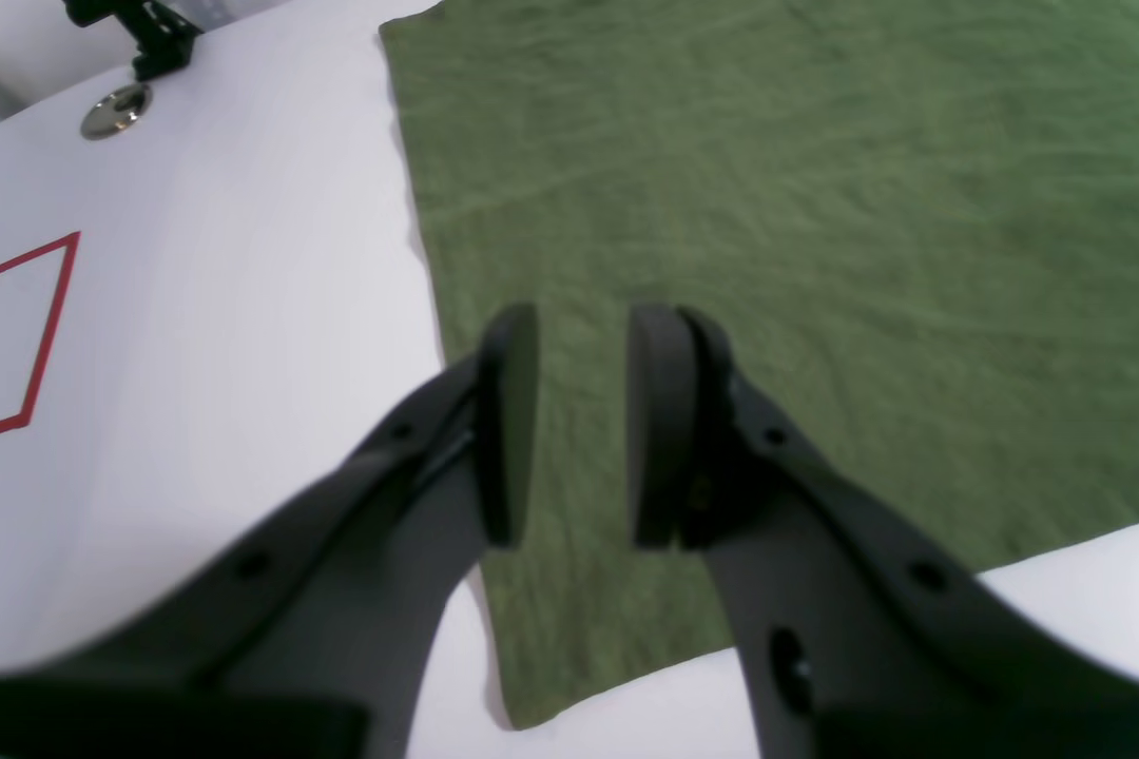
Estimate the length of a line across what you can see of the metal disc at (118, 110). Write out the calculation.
Real span ≈ 6.8 cm
Opposite edges: (82, 136), (148, 89)
Span in the image = √((148 - 82)² + (136 - 89)²) = 81 px
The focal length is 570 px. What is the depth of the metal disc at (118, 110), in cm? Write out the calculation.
Distance from the camera = focal length · real span / span in the image = 570 · 6.8 / 81 = 47.9 cm
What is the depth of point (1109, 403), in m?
0.217
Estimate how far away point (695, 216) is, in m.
0.299
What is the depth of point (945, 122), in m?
0.288
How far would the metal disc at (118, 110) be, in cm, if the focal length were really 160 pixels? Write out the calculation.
Distance from the camera = focal length · real span / span in the image = 160 · 6.8 / 81 = 13.4 cm
